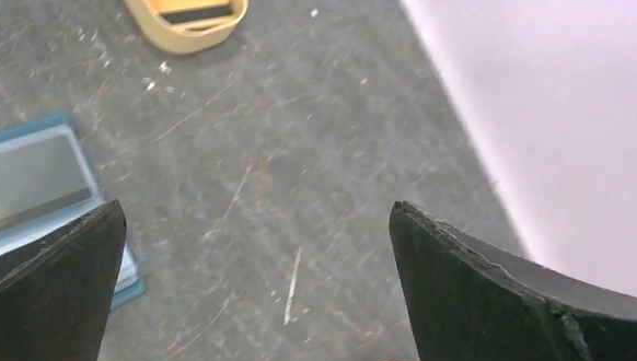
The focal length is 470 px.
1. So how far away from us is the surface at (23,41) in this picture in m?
about 0.360 m
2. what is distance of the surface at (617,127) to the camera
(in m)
about 0.514 m
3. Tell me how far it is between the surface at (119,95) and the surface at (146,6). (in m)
about 0.081 m
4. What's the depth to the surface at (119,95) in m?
about 0.391 m
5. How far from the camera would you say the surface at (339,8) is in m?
about 0.566 m
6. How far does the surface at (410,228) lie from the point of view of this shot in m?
about 0.135 m
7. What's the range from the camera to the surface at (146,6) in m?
about 0.385 m
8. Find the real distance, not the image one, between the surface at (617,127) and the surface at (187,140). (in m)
about 0.430 m
